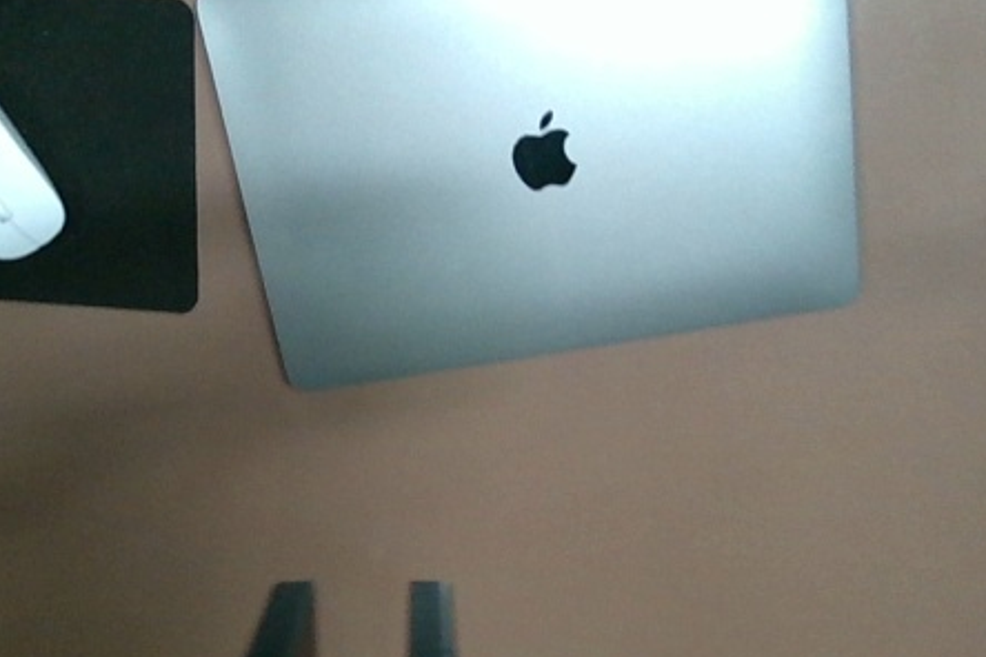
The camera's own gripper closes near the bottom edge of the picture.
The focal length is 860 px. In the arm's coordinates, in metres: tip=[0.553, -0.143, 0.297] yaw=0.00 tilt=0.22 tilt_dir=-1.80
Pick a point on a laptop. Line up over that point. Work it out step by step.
Laptop: at (565, 132)
Going straight down, the gripper lands at: (424, 253)
Gap right in the image ≈ 0.071 m
Gap up in the image ≈ 0.061 m
Image right, in the arm's axes = (cos(yaw), sin(yaw)) = (cos(0.00), sin(0.00)) = (1.000, 0.000)
Image up, in the arm's axes = (-sin(yaw), cos(yaw)) = (0.000, 1.000)
Move = gap right · image right + gap up · image up = 0.071 · (1.000, 0.000) + 0.061 · (0.000, 1.000) = (0.071, 0.061) m
New position = tip + move = (0.553, -0.143) + (0.071, 0.061) = (0.624, -0.082) m
Distance to move = √(0.071² + 0.061²) = 0.094 m
Lined up before the move (within 0.02 m)? 0.094 ≥ 0.02, so no
